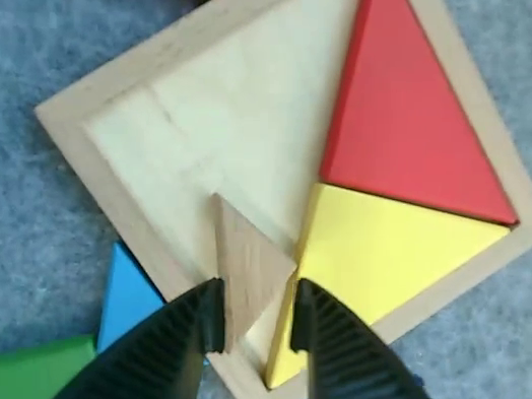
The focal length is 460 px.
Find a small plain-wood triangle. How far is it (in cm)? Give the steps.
Location: (249, 266)
Endpoints: (219, 274), (296, 266)
Size in the image = sqrt((296 - 219)^2 + (274 - 266)^2) = 77 px
Real size: about 2.4 cm
Depth = focal length * real size / size in the image = 460 * 2.4 / 77 = 14.3 cm
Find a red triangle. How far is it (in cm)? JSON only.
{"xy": [407, 116], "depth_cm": 14.5}
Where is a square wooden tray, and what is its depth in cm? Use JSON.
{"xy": [113, 182], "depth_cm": 13.3}
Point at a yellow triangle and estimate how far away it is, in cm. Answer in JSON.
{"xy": [396, 252], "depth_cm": 15.2}
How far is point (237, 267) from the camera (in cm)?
13.9
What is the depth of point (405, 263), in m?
0.15
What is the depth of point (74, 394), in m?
0.08
